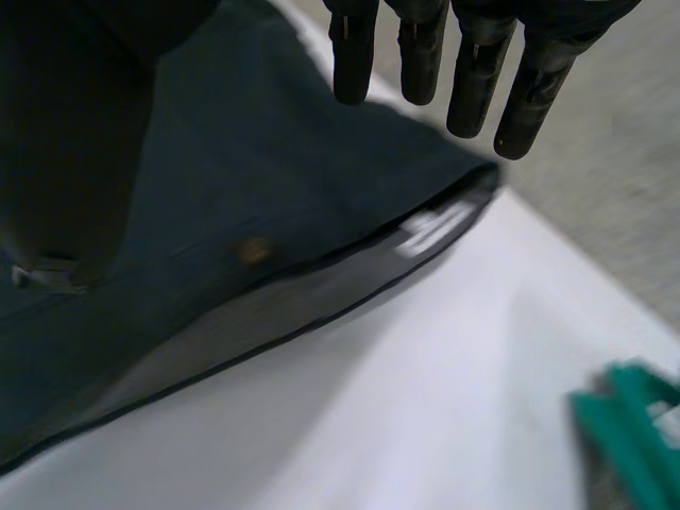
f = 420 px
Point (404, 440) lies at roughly 9.5 inches from the camera.
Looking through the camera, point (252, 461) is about 7.7 inches away.
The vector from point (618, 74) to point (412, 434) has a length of 20.4 inches.
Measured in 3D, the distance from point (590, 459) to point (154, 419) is 12.2 inches.
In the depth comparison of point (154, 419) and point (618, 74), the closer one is point (154, 419).
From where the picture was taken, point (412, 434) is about 9.8 inches away.
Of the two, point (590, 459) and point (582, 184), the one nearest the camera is point (590, 459).
